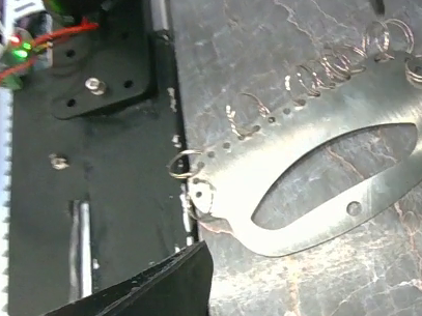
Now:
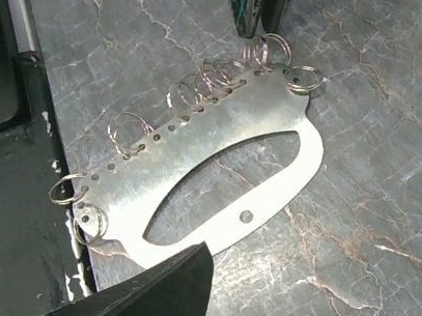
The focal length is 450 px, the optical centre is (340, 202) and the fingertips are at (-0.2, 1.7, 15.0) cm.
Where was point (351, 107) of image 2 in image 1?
out of view
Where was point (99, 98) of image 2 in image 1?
[220, 78]
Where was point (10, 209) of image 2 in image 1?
[134, 178]
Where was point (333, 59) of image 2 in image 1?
out of view
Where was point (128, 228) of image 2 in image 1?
[236, 208]
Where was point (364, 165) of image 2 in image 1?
out of view
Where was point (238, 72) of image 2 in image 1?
[358, 58]
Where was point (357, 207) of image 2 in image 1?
out of view
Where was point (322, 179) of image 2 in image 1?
out of view
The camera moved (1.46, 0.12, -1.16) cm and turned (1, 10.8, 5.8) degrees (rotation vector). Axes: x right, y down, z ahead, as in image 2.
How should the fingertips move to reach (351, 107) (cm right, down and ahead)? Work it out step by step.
Match in image 1: out of view, so can't triangulate
Depth ≈ 26.8 cm
Right of the camera = (x − centre x) × depth / focal length = (351 − 340) × 26.8 / 450 = 0.7 cm
Down from the camera = (y − centre y) × depth / focal length = (107 − 202) × 26.8 / 450 = -5.7 cm
Offset = (right, down, depth) − fingertips = (0.7, -5.7, 26.8) − (-0.2, 1.7, 15.0) = (0.9, -7.4, 11.8) cm
Would closing now pinch that exact spot? no
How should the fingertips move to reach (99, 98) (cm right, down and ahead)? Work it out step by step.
Match in image 1: (220, 78)
Lens distortion: small, but the point shifts too little to triangulate reliably
Depth ≈ 27.5 cm
Right of the camera ≈ -14.9 cm
Down from the camera ≈ -6.4 cm
Offset = (right, down, depth) − fingertips = (-14.9, -6.4, 27.5) − (-0.2, 1.7, 15.0) = (-14.7, -8.1, 12.5) cm
Would closing now pinch that exact spot? no
